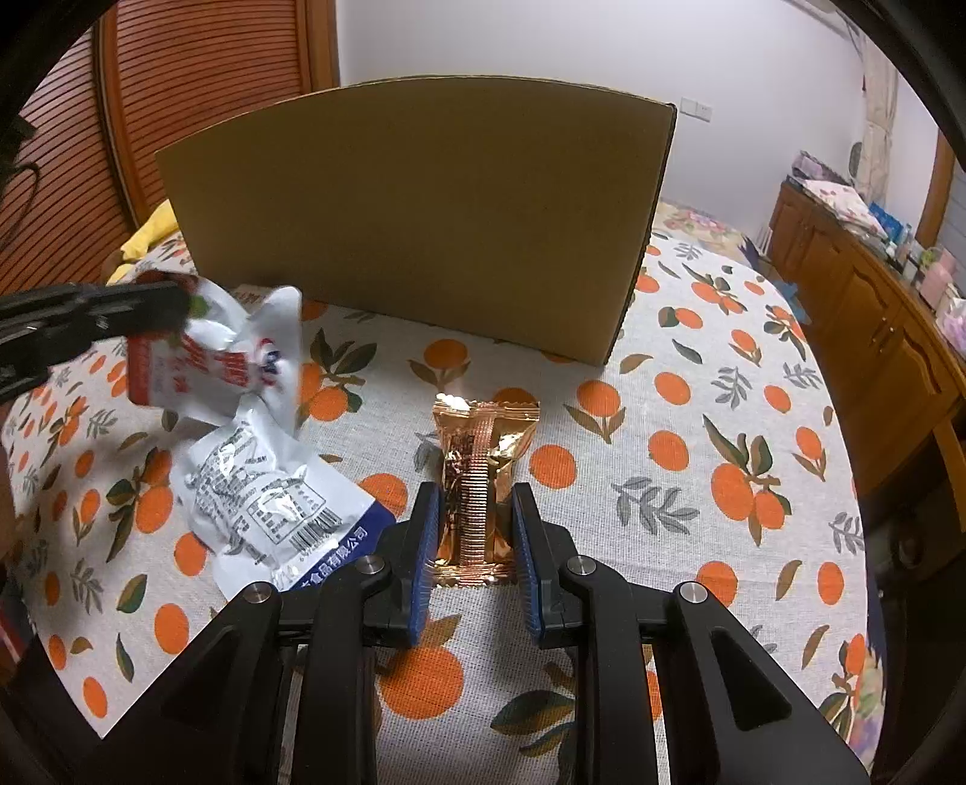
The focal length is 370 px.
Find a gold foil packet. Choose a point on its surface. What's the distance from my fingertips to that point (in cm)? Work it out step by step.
Where the fingertips would meet: pixel (476, 502), depth ~ 12.9 cm
Gold foil packet: pixel (484, 437), depth ~ 11.7 cm
Ahead = object depth - fingertip depth = 11.7 - 12.9 = -1.2 cm
Right of the fingertips ~ 0.2 cm
Down from the fingertips ~ -2.5 cm
Total distance = sqrt(ahead**2 + right**2 + down**2) = sqrt((-1.2)**2 + 0.2**2 + (-2.5)**2) = 2.8 cm
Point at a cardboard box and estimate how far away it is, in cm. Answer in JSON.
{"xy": [484, 205], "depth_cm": 12.8}
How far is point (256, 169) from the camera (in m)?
0.137
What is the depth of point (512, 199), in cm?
12.2
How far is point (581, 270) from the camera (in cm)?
13.6
